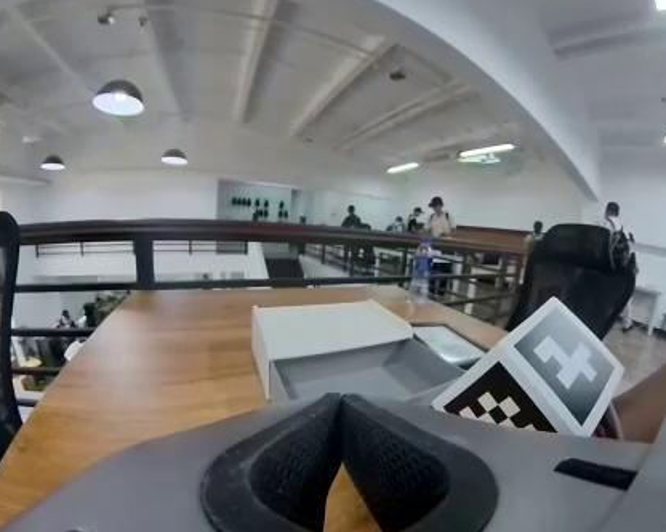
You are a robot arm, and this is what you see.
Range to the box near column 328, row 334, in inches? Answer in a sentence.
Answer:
The depth of the box near column 328, row 334 is 14.4 in.
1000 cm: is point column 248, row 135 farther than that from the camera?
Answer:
no
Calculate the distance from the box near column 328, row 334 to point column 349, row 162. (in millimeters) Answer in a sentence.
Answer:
The distance separating the box near column 328, row 334 and point column 349, row 162 is roughly 6765 mm.
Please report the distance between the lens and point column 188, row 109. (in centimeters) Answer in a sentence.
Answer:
The camera is separated from point column 188, row 109 by 436.6 cm.
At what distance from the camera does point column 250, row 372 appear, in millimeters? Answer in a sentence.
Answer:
Along the camera's viewing axis, point column 250, row 372 is 353 mm out.
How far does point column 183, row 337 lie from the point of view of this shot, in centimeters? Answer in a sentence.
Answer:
The z-distance from the camera to point column 183, row 337 is 42.8 cm.
